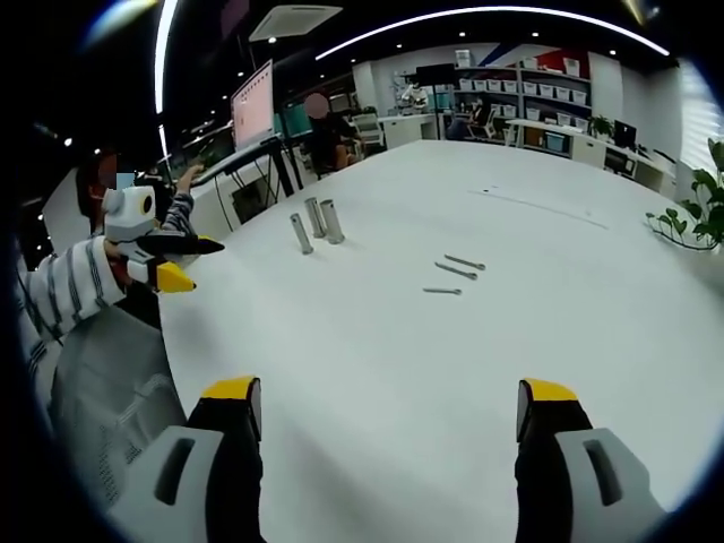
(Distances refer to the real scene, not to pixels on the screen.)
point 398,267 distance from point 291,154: 188 centimeters
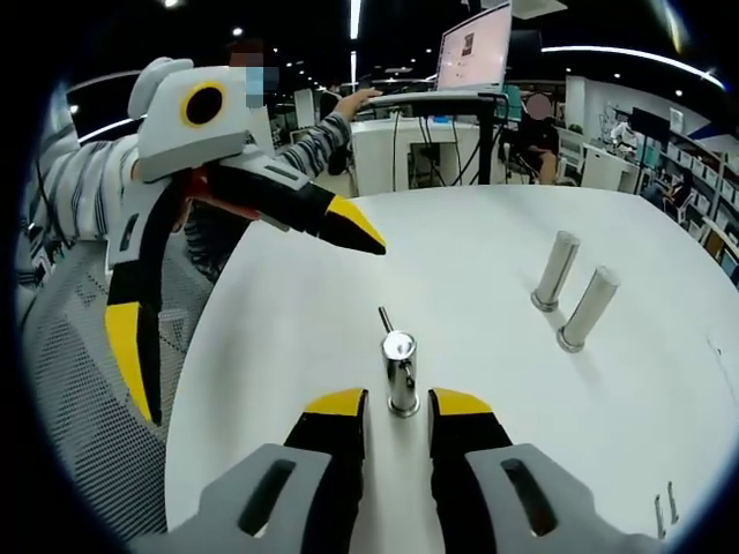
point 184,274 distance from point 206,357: 11 centimeters
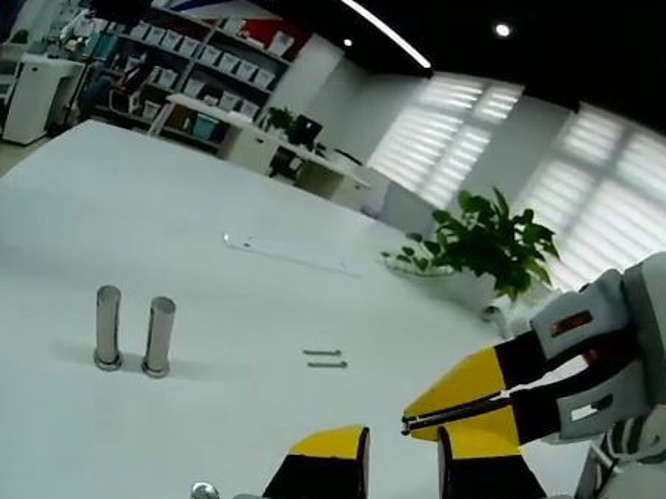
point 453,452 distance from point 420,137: 401 centimeters
